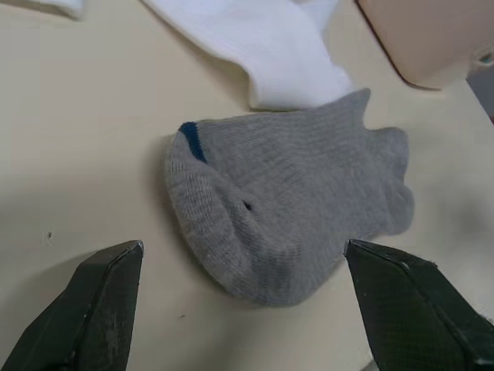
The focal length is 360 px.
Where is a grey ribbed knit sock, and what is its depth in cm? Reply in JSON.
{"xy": [270, 189], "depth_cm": 14.1}
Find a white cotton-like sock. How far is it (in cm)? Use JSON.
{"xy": [270, 36], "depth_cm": 18.4}
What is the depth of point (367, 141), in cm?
21.5
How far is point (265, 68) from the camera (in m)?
0.17
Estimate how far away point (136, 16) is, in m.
0.16
